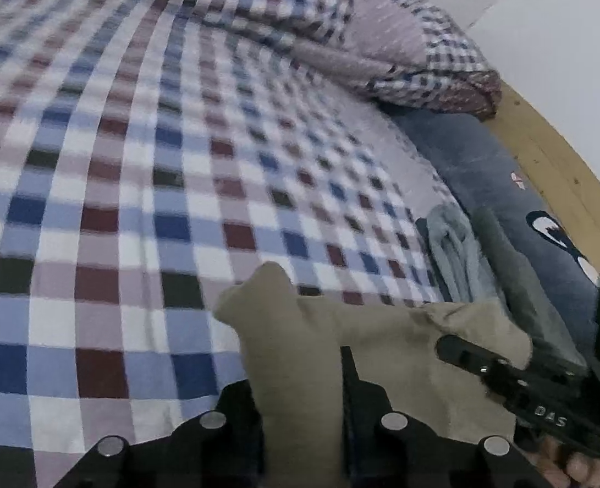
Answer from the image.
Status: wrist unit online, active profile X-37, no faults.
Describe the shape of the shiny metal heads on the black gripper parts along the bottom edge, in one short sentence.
The metal heads are round.
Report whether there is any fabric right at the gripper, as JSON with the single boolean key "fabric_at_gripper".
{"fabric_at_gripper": true}
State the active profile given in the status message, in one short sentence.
The active profile is X-37.
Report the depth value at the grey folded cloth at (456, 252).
about 41.1 cm
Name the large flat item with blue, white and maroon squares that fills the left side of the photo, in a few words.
A bed sheet
